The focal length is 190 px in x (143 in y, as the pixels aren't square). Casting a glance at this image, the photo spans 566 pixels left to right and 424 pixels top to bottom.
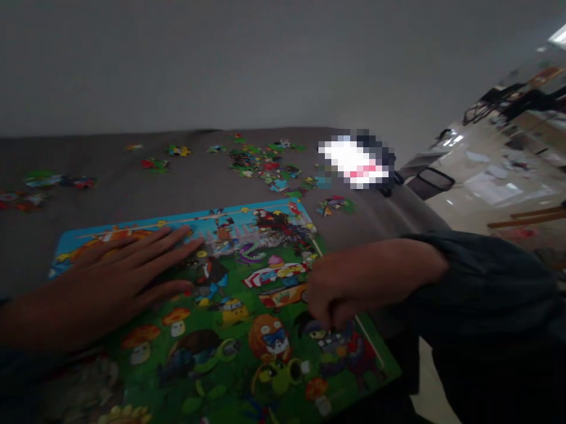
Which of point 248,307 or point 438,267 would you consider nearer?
point 438,267

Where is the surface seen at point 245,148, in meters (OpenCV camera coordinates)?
(-0.072, -0.169, 0.382)

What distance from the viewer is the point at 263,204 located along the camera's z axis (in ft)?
0.98

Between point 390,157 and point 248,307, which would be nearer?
point 248,307

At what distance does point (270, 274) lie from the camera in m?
0.23

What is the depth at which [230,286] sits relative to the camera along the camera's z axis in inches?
8.63

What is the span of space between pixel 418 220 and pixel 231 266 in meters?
0.33

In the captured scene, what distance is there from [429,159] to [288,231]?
140.7 centimetres

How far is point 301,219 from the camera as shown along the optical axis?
29.1cm

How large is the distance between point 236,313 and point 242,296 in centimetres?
2.2

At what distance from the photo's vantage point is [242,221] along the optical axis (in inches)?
10.88

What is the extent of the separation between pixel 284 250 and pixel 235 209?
0.360ft

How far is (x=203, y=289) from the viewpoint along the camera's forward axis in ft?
0.71

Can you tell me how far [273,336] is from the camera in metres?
0.19

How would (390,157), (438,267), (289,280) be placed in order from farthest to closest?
(390,157), (289,280), (438,267)

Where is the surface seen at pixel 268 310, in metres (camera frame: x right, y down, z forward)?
(-0.015, 0.143, 0.205)

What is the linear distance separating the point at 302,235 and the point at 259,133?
1.029 feet

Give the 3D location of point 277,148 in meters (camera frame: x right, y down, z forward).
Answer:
(-0.009, -0.173, 0.389)

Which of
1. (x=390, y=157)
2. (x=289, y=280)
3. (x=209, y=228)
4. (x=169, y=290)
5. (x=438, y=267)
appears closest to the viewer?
(x=438, y=267)

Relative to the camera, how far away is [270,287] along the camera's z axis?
0.22 metres

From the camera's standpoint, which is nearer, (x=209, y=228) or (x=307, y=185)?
(x=209, y=228)

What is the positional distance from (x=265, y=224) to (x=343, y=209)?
0.450ft

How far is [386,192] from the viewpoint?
1.133 ft
